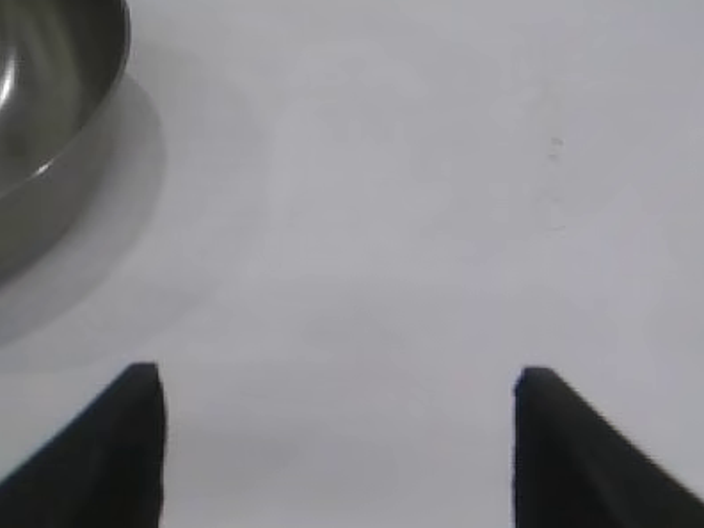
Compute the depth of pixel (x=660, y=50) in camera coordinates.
Its depth is about 479 mm.
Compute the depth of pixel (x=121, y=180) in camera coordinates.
Its depth is about 432 mm.
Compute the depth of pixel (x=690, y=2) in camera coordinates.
Its depth is about 502 mm.
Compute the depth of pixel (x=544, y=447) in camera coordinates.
Its depth is about 109 mm.
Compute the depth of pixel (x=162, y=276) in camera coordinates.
Its depth is about 398 mm.
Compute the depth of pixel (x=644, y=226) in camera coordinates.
Its depth is about 408 mm.
